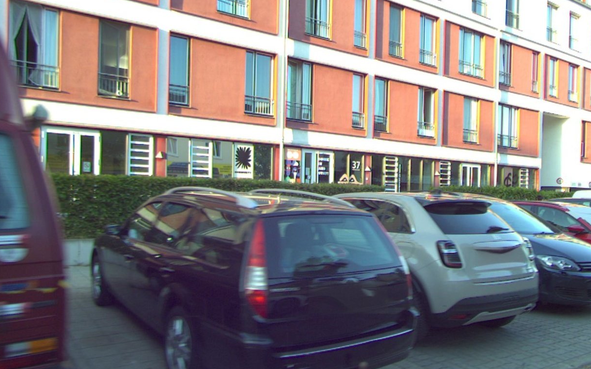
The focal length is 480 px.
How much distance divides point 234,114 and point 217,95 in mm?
969

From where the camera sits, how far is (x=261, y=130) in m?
18.9

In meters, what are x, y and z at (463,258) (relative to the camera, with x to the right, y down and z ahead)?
(1.64, 0.70, 4.73)

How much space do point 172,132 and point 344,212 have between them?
13.9 m

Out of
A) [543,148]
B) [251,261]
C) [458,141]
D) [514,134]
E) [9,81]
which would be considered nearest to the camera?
[9,81]

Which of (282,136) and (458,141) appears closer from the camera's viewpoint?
(282,136)

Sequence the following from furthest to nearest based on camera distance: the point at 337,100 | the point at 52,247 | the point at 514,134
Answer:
the point at 514,134 → the point at 337,100 → the point at 52,247

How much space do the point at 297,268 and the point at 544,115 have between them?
115 feet

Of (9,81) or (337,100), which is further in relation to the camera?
(337,100)

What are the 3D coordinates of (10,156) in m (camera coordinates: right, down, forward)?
(-1.50, -0.14, 2.51)

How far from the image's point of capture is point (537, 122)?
30.6 meters

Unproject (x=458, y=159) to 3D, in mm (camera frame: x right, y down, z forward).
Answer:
(8826, -1307, 26149)

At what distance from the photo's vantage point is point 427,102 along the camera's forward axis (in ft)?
82.0

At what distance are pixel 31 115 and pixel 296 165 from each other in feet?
57.1

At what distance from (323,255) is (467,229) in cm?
196

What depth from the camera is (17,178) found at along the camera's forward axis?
2.47 metres

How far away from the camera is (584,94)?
3412 cm

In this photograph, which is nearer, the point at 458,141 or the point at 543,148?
the point at 458,141

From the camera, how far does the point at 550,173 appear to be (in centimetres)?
3334

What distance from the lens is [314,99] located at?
67.0 feet

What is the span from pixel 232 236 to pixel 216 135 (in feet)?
48.7

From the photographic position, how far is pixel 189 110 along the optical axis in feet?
56.5

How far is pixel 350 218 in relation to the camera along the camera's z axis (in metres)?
3.77
